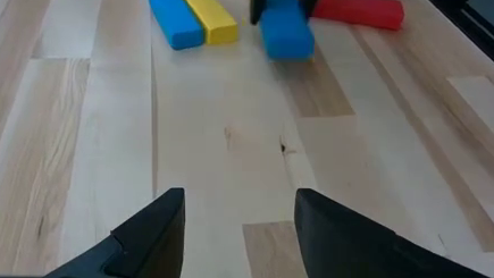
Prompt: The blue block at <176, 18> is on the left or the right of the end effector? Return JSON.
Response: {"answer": "left"}

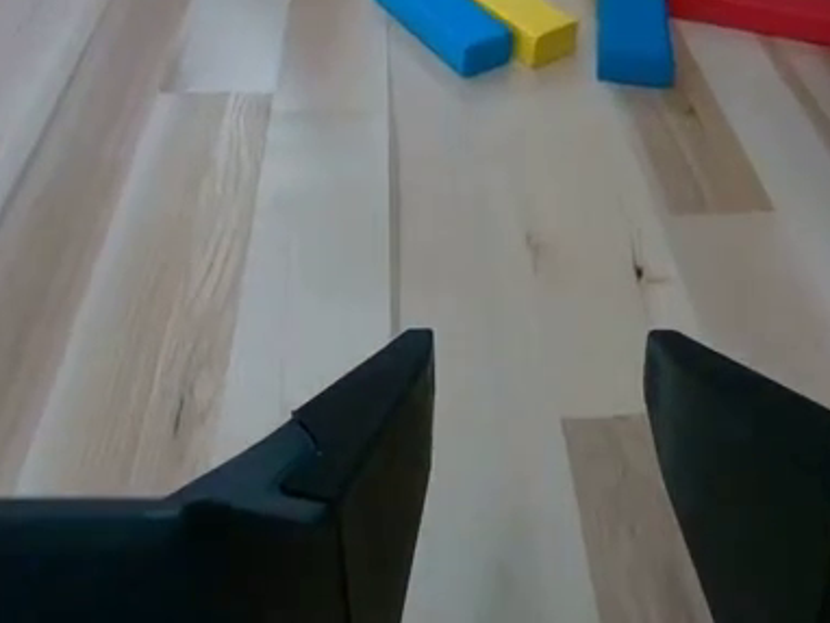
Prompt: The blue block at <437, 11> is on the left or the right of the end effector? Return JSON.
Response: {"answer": "left"}

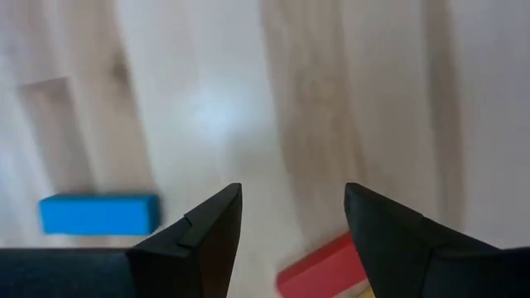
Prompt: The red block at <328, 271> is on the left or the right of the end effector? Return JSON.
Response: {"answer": "right"}

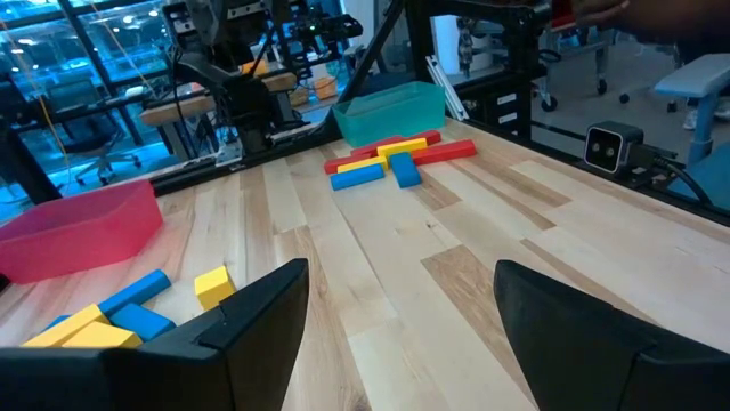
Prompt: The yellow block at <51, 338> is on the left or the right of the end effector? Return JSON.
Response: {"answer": "left"}

